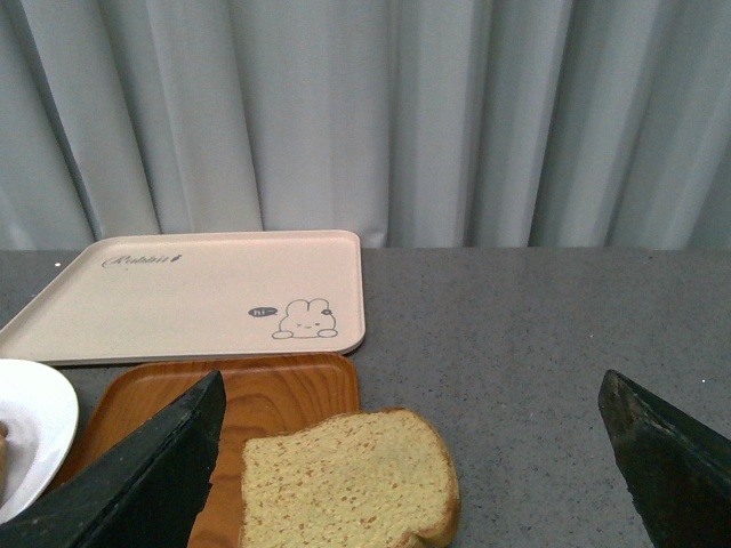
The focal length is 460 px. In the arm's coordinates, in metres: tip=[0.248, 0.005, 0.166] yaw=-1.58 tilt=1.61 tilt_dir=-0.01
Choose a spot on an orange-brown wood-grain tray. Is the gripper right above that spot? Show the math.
Orange-brown wood-grain tray: at (278, 394)
Going straight down, the gripper lands: below the image
Gap right in the image ≈ -0.094 m
Gap up in the image ≈ 0.229 m
Image right, in the arm's axes = (cos(yaw), sin(yaw)) = (cos(-1.58), sin(-1.58)) = (-0.009, -1.000)
Image up, in the arm's axes = (-sin(yaw), cos(yaw)) = (1.000, -0.009)
Move = gap right · image right + gap up · image up = -0.094 · (-0.009, -1.000) + 0.229 · (1.000, -0.009) = (0.230, 0.092) m
Target = tip + move = (0.248, 0.005) + (0.230, 0.092) = (0.478, 0.097) m
Length of the move = √(0.230² + 0.092²) = 0.248 m
Lined up (within 0.02 m)? 0.248 ≥ 0.02, so no
